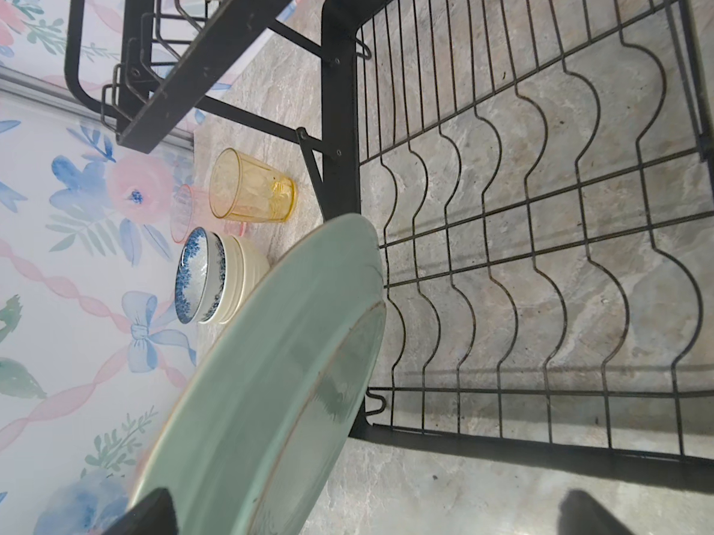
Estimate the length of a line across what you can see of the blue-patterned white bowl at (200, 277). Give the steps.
Actual span ≈ 10.8 cm
Edges: (191, 321), (210, 232)
Span in the image = √((210 - 191)² + (321 - 232)²) = 91 px
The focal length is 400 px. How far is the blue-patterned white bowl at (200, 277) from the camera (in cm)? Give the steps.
Depth = focal length × actual span / span in the image = 400 × 10.8 / 91 = 47.5 cm
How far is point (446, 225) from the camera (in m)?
0.360
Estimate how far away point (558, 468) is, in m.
0.232
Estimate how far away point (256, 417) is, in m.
0.123
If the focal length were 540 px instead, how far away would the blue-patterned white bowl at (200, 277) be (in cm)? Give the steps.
Depth = focal length × actual span / span in the image = 540 × 10.8 / 91 = 64.1 cm
